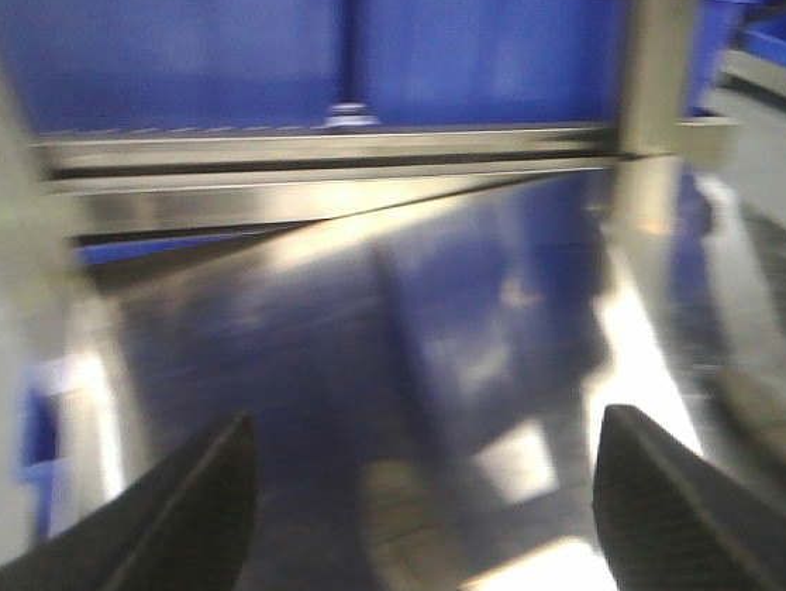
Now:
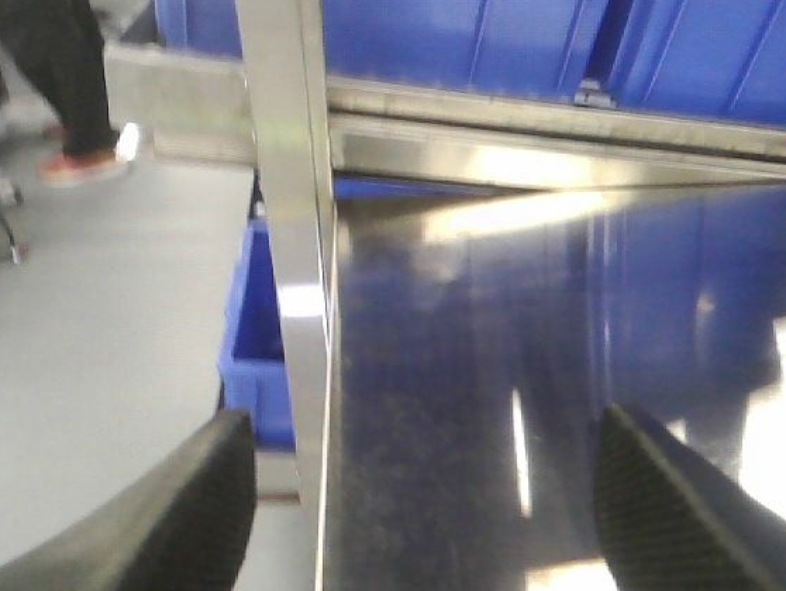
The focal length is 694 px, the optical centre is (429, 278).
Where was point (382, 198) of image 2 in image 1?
[135, 259]
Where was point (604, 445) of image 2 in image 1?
on the gripper
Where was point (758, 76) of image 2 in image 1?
[500, 78]
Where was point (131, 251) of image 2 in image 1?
out of view
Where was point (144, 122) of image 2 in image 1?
out of view
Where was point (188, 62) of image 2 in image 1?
out of view
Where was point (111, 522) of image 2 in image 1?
on the gripper
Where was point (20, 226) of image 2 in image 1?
out of view
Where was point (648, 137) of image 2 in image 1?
[408, 151]
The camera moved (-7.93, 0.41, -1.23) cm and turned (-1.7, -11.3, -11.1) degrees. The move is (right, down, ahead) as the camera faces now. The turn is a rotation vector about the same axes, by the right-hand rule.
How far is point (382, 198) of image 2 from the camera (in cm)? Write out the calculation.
In image 1: (135, 259)
Lens distortion: small
Without the rotation = (135, 259) rotated by (1.7, 11.3, 11.1) degrees = (295, 200)
Parallax in x = 295 - 382 = -87 px
Pixels from centre = 295 - 429 = -134 px
Depth = (focal length * move right - pixels from centre * move ahead) / parallax = (694 * (-7.93) - (-134) * (-1.23)) / (-87) = (-5503.42 - 164.82) / (-87) = -5668.24 / (-87) = 65.2 cm
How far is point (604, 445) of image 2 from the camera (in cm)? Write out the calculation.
In image 1: it moves with the camera, so can't triangulate
Estimated depth ≈ 11.5 cm
